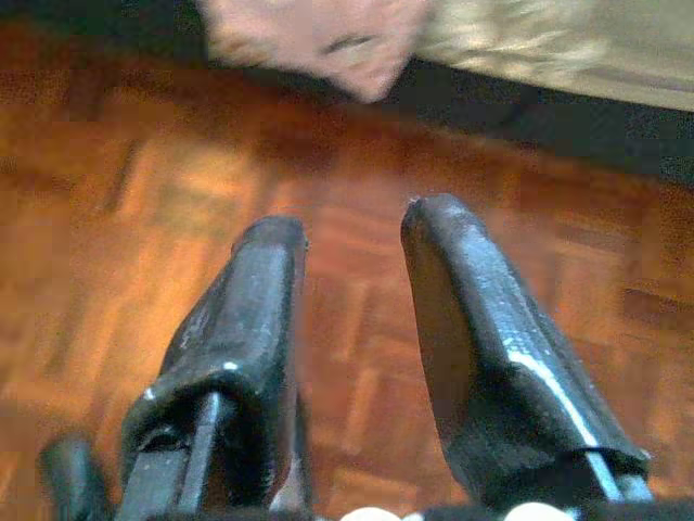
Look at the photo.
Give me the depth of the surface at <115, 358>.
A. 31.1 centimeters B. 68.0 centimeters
B
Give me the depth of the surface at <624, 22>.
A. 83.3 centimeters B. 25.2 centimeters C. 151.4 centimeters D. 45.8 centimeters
D
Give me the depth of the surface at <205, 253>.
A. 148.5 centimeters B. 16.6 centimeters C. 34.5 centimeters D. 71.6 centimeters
D
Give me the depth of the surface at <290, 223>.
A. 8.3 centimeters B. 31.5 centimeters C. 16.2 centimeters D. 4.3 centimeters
A
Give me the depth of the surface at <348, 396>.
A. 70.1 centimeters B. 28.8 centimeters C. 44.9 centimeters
A
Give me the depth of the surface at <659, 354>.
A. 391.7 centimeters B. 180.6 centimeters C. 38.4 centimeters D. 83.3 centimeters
D
